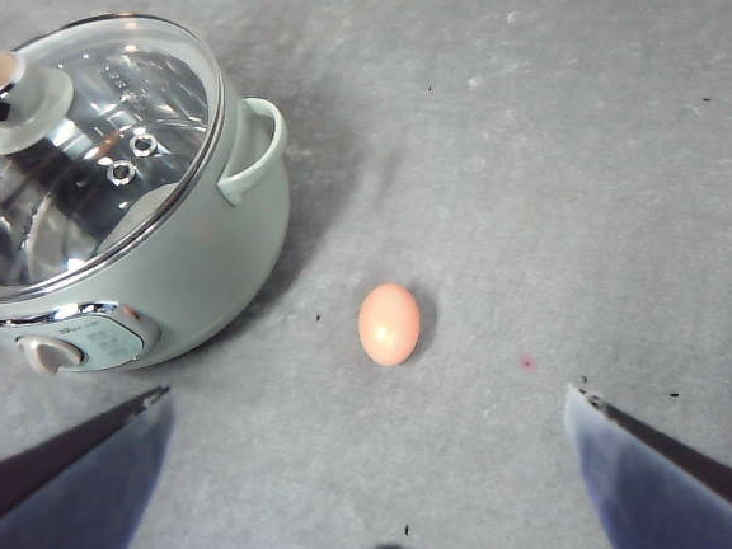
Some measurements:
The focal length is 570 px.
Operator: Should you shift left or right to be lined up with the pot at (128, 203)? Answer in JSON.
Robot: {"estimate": "left"}
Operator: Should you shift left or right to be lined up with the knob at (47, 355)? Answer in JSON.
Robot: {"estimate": "left"}
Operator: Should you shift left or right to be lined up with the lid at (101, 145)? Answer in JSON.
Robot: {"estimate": "left"}
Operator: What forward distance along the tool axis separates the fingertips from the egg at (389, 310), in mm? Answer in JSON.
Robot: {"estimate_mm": 249}
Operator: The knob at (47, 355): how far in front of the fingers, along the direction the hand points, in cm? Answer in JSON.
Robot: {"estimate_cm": 21.7}
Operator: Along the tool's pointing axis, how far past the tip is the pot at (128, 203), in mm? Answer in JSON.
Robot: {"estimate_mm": 370}
